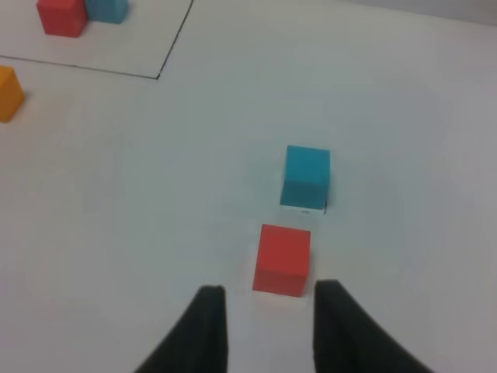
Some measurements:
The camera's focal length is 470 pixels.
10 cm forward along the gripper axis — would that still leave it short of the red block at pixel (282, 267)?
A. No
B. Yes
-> B
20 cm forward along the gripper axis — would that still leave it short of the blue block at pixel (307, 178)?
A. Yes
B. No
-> A
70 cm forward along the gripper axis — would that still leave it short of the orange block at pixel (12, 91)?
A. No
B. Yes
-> A
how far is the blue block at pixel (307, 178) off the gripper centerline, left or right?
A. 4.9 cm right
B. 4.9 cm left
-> A
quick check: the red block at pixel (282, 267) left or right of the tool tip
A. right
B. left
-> A
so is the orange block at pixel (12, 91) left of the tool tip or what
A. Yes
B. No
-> A
